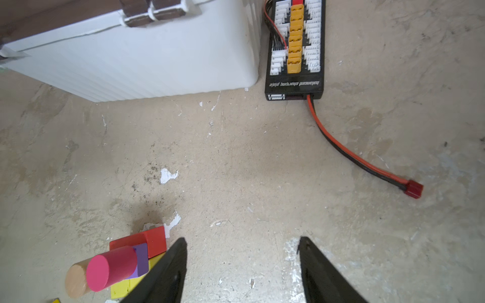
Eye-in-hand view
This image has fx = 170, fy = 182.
**Question:** Working rightmost-first in the camera view, which should be grasped before the other, the red block at (152, 237) or the tan cylinder at (76, 283)? Return JSON.
**Answer:** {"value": "the red block"}

**Question:** Is the gripper's right side, from the camera's view, the side facing the tan cylinder at (76, 283)? Return JSON.
**Answer:** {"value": "no"}

**Question:** Suppose a grasp at the current spot misses the red block at (152, 237). Seen from the camera, which side of the empty grasp is the red block at (152, 237) on, right or left? Return JSON.
**Answer:** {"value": "left"}

